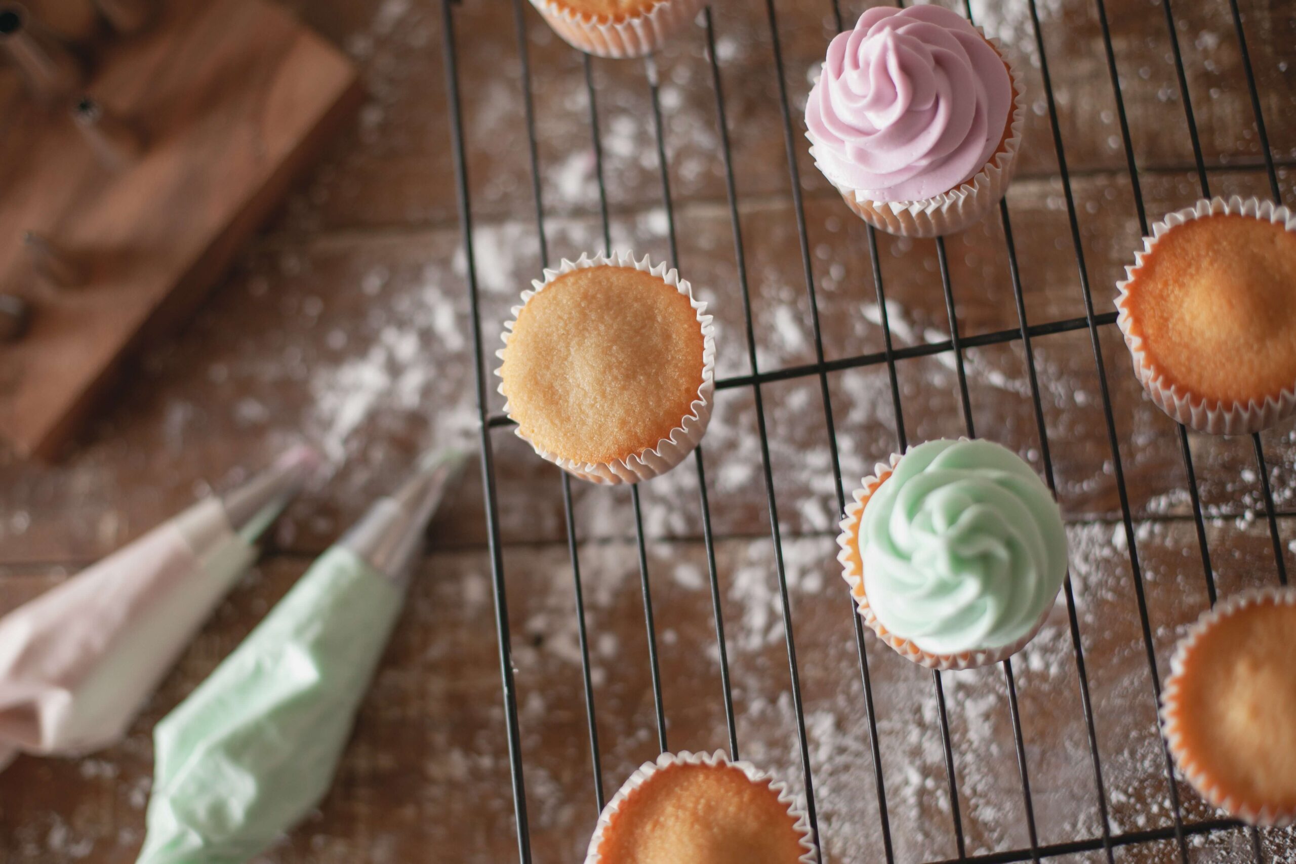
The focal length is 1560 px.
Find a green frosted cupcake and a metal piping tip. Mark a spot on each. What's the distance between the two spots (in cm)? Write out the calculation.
Green frosted cupcake: pixel (954, 553), depth ≈ 42.6 cm
Metal piping tip: pixel (405, 515), depth ≈ 54.0 cm
Offset in the image plane ≈ 16.8 cm
Depth offset = 54.0 − 42.6 = 11.4 cm
Total distance = √(offset in the image plane² + depth offset²) = √(16.8² + 11.4²) = 20.3 cm
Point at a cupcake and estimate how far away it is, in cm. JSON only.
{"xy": [611, 369], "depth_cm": 47.1}
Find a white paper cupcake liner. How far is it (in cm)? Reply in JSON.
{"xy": [684, 425], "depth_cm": 47.7}
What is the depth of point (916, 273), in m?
0.55
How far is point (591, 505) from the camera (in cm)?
55.5
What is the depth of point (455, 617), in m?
0.55
